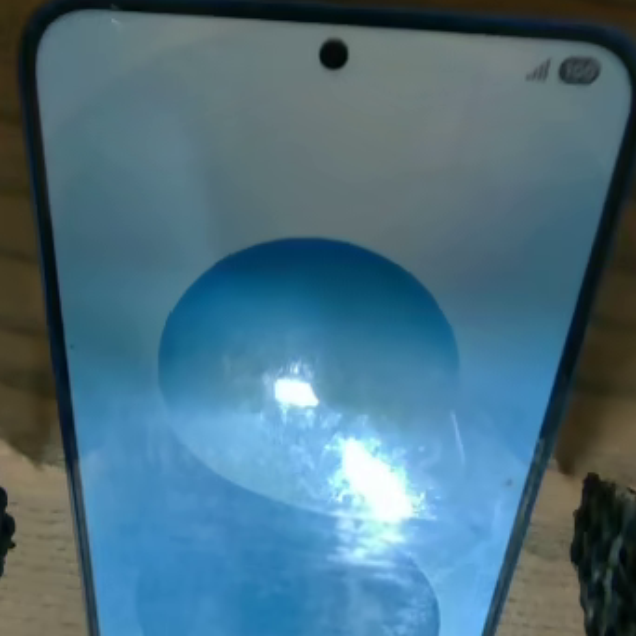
Lining my fingers up with the phone located at (309, 246) takes a sideways move of 0.3 centimeters to the right.
